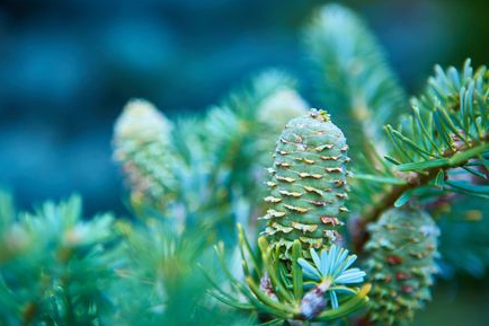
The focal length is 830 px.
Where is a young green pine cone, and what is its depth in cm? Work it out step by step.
Pixel: (307, 183)
Edge pixels: (286, 256), (318, 112)
Apparent size = sqrt((318 - 286)**2 + (256 - 112)**2) = 148 px
Actual size ~ 5.1 cm
Depth = focal length * actual size / apparent size = 830 * 5.1 / 148 = 28.6 cm
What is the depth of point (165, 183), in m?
0.40
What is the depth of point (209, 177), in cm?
39.9
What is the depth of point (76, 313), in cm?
27.2
